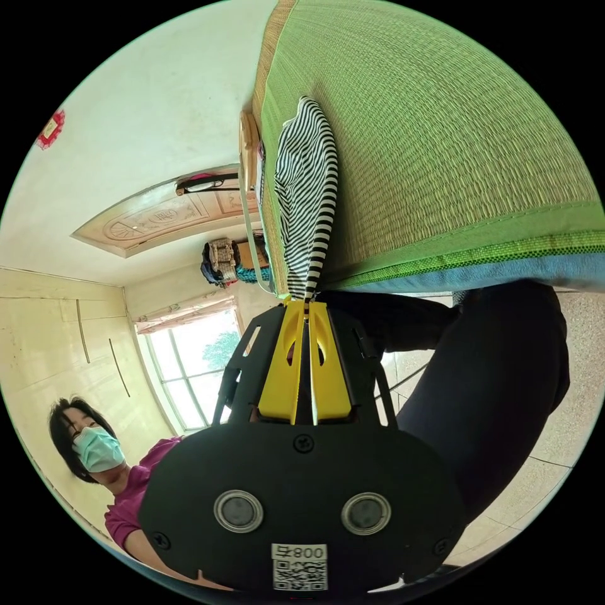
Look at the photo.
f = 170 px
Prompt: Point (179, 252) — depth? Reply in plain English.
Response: Somewhere near 230.2 cm.

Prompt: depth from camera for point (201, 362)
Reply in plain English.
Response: Roughly 338.2 cm from the viewpoint.

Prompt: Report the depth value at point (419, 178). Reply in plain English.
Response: About 10.5 cm from the camera.

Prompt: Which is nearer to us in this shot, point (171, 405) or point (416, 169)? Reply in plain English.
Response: That would be point (416, 169).

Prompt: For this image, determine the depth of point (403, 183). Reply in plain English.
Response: 12.3 cm from the camera.

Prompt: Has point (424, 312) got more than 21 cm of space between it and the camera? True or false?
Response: True.

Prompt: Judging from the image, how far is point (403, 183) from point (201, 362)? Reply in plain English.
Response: 422.1 cm

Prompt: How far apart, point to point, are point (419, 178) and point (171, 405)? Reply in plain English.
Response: Roughly 524.6 cm in a straight line.

